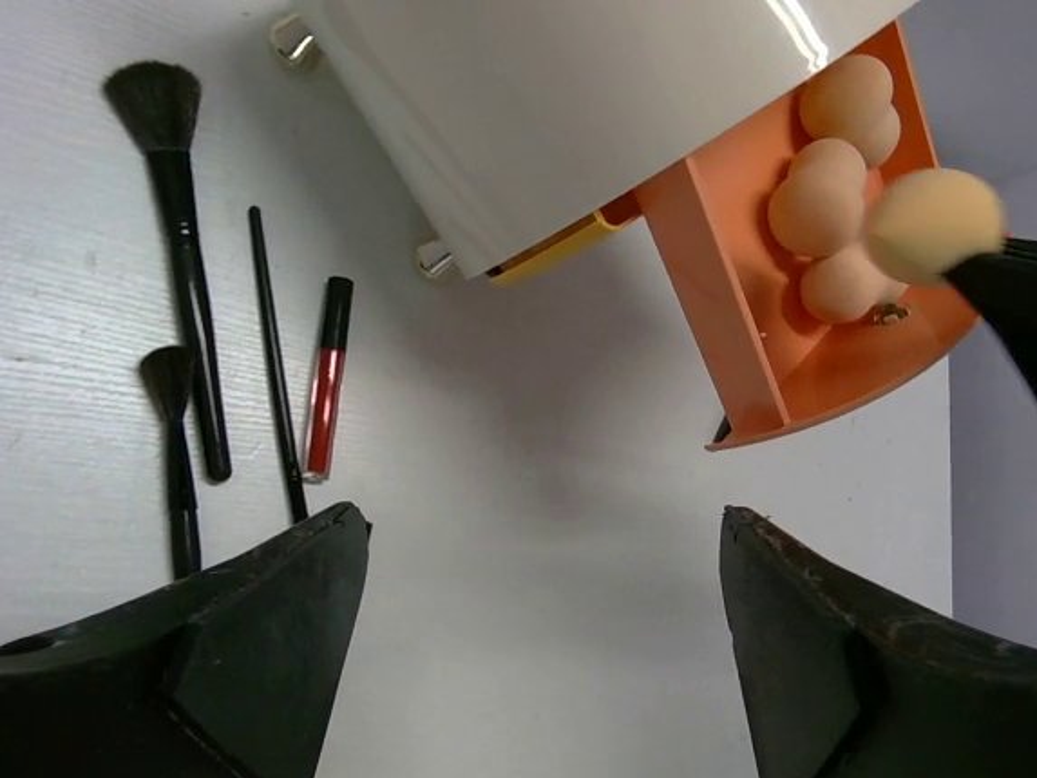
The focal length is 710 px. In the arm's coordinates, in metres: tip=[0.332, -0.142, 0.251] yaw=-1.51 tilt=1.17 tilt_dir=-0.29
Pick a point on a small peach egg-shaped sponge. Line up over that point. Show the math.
Small peach egg-shaped sponge: pixel (934, 218)
Where the gripper would land: (241, 537)
Error right in the picture ≈ 0.136 m
Error up in the picture ≈ 0.100 m
Picture right, in the arm's axes = (cos(yaw), sin(yaw)) = (cos(-1.51), sin(-1.51)) = (0.061, -0.998)
Picture up, in the arm's axes = (-sin(yaw), cos(yaw)) = (0.998, 0.061)
Move = error right * picture right + error up * picture up = 0.136 * (0.061, -0.998) + 0.100 * (0.998, 0.061) = (0.108, -0.130) m
Goal = tip + move = (0.332, -0.142) + (0.108, -0.130) = (0.440, -0.272) m
Distance to move = sqrt(0.108^2 + (-0.130)^2) = 0.169 m
Already lined up (within 0.02 m)? 0.169 >= 0.02, so no
